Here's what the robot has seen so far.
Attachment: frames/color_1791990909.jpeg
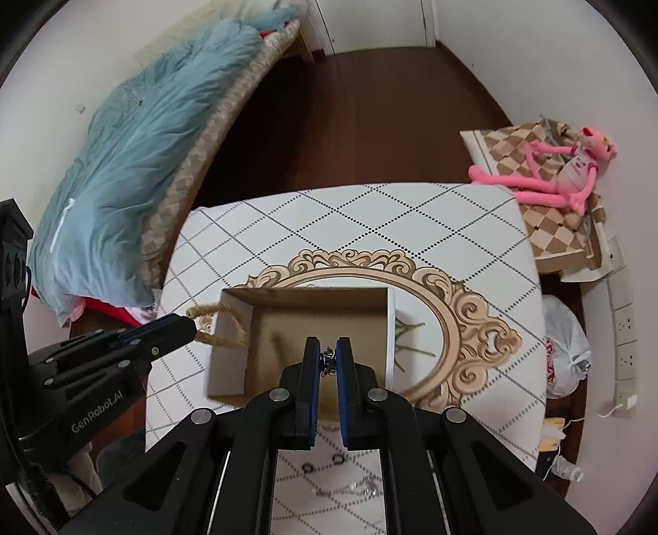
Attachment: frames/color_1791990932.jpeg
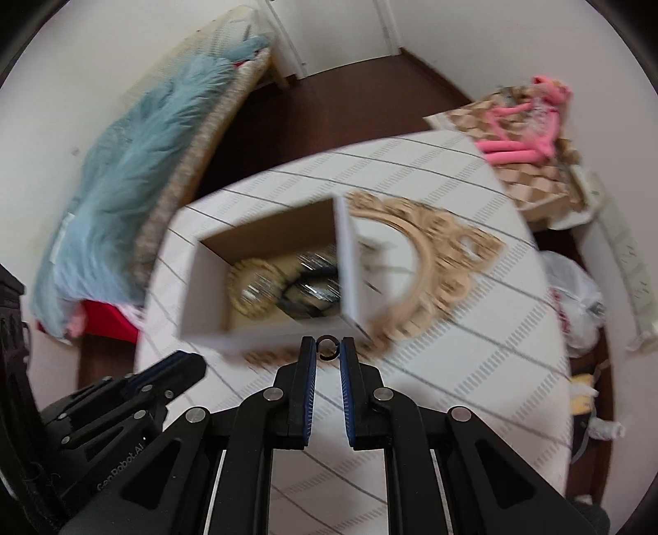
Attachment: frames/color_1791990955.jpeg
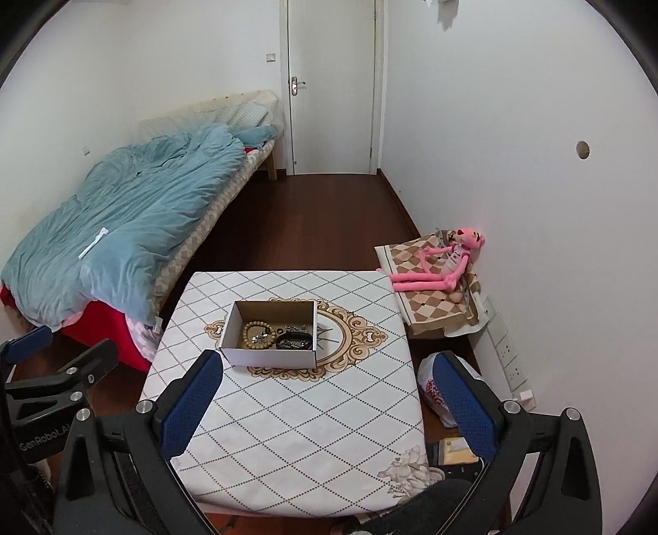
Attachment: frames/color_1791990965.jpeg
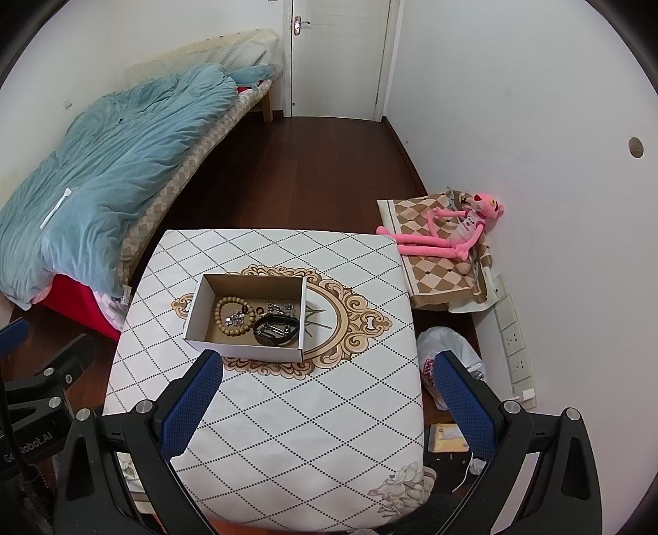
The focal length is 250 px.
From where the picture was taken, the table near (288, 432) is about 32.4 centimeters away.
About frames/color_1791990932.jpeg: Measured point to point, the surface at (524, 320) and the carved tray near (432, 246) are 12.0 centimeters apart.
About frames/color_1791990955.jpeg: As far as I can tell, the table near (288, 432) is 37.9 centimeters from the camera.
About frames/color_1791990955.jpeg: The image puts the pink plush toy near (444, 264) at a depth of 93.9 centimeters.
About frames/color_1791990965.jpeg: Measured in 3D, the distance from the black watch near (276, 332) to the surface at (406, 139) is 171.3 centimeters.
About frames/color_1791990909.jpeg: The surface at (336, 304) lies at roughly 26.7 centimeters from the camera.
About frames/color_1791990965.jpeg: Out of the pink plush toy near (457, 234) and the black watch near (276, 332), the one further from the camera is the pink plush toy.
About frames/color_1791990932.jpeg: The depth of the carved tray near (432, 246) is 24.0 centimeters.
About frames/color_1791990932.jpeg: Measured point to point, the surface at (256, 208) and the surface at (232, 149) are 141.0 centimeters apart.
